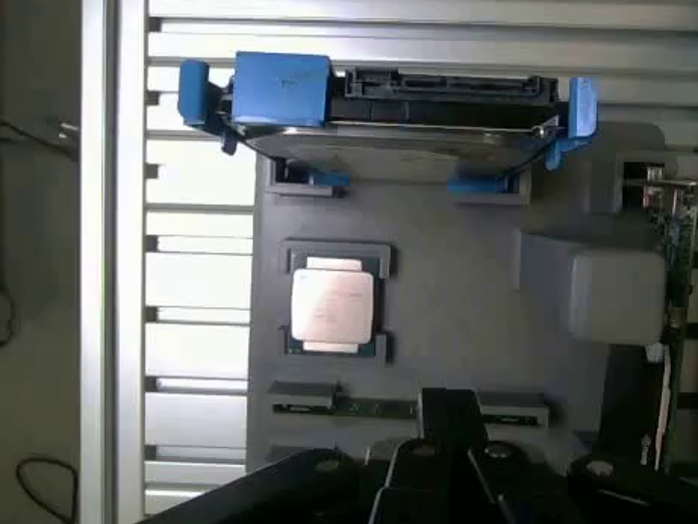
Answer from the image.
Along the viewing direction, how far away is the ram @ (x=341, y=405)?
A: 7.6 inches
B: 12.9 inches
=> B
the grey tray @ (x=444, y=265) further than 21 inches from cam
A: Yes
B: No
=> B
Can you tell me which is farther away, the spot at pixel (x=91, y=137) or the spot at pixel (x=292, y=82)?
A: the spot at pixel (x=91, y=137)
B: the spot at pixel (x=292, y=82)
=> A
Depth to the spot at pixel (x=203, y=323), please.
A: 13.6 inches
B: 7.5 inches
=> A
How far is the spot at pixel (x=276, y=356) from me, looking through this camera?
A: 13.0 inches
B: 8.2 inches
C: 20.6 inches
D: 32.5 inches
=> A
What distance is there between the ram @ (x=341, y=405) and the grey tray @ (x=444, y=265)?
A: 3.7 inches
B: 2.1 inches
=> A
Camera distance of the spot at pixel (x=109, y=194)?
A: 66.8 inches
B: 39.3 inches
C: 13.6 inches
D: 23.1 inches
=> C
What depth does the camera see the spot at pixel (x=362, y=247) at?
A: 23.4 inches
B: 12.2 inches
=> B
